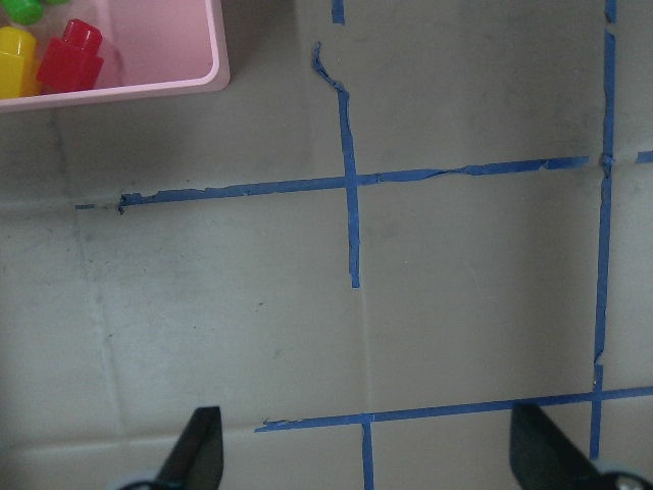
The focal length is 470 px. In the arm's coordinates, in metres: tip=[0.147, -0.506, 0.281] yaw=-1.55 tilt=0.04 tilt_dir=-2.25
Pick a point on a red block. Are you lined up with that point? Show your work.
Red block: at (71, 65)
Spot straight below the gripper: (332, 264)
Offset right in the picture ~ -0.206 m
Offset up in the picture ~ 0.173 m
Picture right, in the arm's axes = (cos(yaw), sin(yaw)) = (cos(-1.55), sin(-1.55)) = (0.021, -1.000)
Picture up, in the arm's axes = (-sin(yaw), cos(yaw)) = (1.000, 0.021)
Move = offset right * picture right + offset up * picture up = -0.206 * (0.021, -1.000) + 0.173 * (1.000, 0.021) = (0.169, 0.210) m
Goal = tip + move = (0.147, -0.506) + (0.169, 0.210) = (0.316, -0.296) m
Length of the move = sqrt(0.169**2 + 0.210**2) = 0.270 m
Lined up (within 0.02 m)? 0.270 >= 0.02, so no
